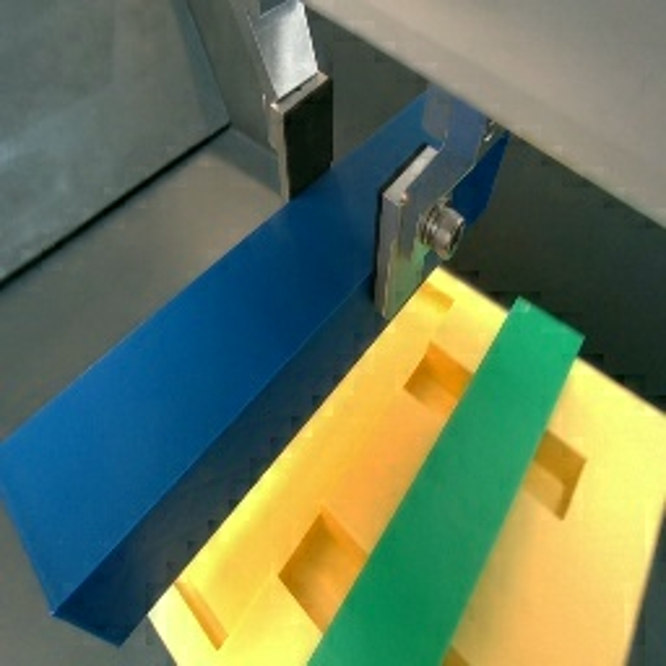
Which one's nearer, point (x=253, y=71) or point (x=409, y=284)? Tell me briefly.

The nearer one is point (x=409, y=284).

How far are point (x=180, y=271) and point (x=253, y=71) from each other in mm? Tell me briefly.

My estimate is 184 mm.

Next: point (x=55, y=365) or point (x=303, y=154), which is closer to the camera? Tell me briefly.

Point (x=303, y=154) is the nearer one.

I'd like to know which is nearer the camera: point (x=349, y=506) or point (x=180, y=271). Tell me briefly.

Closer: point (x=349, y=506)

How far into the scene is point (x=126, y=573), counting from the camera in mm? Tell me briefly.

It's about 93 mm away.

